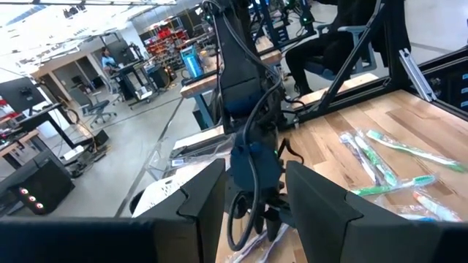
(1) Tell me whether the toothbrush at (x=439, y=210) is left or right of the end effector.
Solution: Right.
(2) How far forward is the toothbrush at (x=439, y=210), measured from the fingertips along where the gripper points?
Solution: 203 millimeters.
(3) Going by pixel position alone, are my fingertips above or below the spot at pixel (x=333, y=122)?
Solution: Below.
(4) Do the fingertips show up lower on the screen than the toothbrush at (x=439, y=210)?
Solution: No.
